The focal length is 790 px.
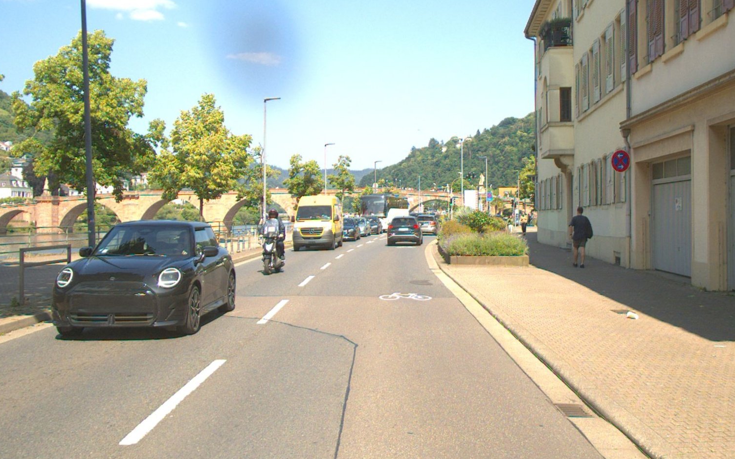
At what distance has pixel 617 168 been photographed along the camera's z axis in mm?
21462

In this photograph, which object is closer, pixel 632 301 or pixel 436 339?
pixel 436 339

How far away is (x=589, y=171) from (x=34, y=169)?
20.9 meters

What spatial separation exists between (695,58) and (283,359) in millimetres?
12085

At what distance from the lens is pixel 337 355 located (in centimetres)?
856

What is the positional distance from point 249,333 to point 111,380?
2928mm

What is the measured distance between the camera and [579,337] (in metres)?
9.74

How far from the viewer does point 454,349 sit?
913 cm

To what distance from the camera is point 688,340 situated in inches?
375

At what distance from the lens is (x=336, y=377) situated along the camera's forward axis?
7.46 metres

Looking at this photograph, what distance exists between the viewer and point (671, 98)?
1783 cm

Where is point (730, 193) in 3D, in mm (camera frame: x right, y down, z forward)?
(7120, -676, 15191)

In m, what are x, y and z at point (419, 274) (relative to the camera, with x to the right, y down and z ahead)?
(1.40, 1.16, 21.25)

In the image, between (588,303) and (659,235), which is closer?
(588,303)

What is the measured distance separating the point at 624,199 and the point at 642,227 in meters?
1.33

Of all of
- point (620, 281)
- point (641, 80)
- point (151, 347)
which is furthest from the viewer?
point (641, 80)

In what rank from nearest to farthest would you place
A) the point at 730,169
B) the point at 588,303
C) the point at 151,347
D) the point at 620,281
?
the point at 151,347, the point at 588,303, the point at 730,169, the point at 620,281

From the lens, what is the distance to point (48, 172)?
30866 millimetres

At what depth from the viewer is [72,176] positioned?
1260 inches

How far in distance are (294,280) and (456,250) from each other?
7.34 m

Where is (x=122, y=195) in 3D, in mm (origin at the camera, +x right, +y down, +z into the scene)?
(-10202, -1349, 33485)

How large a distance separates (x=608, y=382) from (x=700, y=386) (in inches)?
31.0

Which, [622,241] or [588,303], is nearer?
[588,303]
